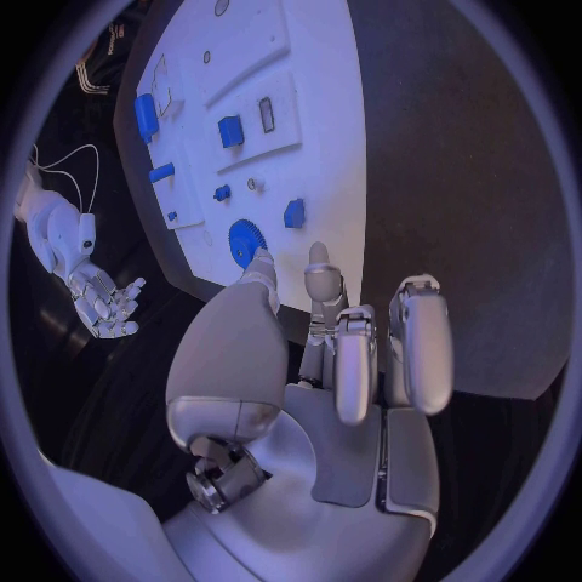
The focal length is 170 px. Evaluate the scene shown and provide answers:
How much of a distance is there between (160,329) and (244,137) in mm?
885

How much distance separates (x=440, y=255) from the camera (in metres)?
0.11

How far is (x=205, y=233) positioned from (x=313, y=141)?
0.22 m

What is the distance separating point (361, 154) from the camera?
4.06 inches

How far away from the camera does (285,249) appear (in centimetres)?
18.6

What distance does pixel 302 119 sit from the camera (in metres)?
0.11

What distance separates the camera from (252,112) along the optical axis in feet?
0.36

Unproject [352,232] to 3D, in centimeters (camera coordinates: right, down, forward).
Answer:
(5.2, -4.3, 14.0)

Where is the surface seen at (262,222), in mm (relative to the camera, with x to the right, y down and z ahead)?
(-37, -64, 182)

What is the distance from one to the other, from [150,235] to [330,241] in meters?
0.62

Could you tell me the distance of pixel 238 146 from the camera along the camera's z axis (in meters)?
0.14

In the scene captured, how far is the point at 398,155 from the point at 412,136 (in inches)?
0.67

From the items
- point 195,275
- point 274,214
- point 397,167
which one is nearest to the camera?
point 397,167

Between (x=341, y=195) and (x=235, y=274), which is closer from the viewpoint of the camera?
(x=341, y=195)

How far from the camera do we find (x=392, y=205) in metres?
0.11

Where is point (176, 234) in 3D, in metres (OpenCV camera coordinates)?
(-0.270, -0.104, 0.311)

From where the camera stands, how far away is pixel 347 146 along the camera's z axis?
104 millimetres

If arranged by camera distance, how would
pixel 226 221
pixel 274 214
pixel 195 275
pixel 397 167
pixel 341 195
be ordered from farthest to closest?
1. pixel 195 275
2. pixel 226 221
3. pixel 274 214
4. pixel 341 195
5. pixel 397 167

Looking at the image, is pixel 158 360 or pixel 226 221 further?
pixel 158 360

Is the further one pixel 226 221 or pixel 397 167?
pixel 226 221

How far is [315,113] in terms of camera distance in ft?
0.33

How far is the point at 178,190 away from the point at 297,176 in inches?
8.18

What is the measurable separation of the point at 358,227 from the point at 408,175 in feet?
0.18
